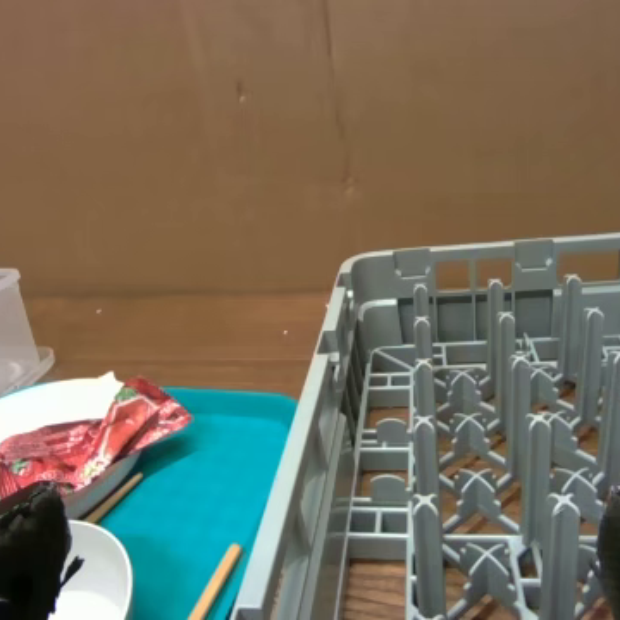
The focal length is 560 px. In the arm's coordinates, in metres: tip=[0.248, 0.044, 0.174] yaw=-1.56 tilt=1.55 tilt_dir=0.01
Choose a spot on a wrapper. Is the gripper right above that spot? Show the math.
Wrapper: at (86, 446)
Spot straight below the gripper: below the picture
Gap right in the picture ~ -0.181 m
Gap up in the picture ~ 0.217 m
Picture right, in the arm's axes = (cos(yaw), sin(yaw)) = (cos(-1.56), sin(-1.56)) = (0.011, -1.000)
Picture up, in the arm's axes = (-sin(yaw), cos(yaw)) = (1.000, 0.011)
Move = gap right * picture right + gap up * picture up = -0.181 * (0.011, -1.000) + 0.217 * (1.000, 0.011) = (0.215, 0.183) m
New position = tip + move = (0.248, 0.044) + (0.215, 0.183) = (0.463, 0.227) m
Distance to move = sqrt(0.215**2 + 0.183**2) = 0.282 m
Lined up (within 0.02 m)? 0.282 >= 0.02, so no
